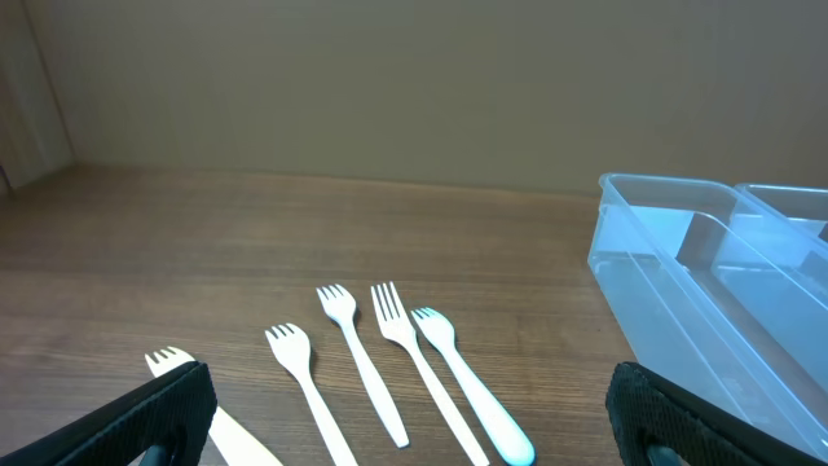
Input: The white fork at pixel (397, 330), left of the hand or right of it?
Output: Left, that's it.
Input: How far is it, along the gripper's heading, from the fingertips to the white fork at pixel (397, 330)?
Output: 0.206 metres in the pointing direction.
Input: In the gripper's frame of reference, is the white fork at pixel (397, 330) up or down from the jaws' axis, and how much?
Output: The gripper should go 0.152 metres down.
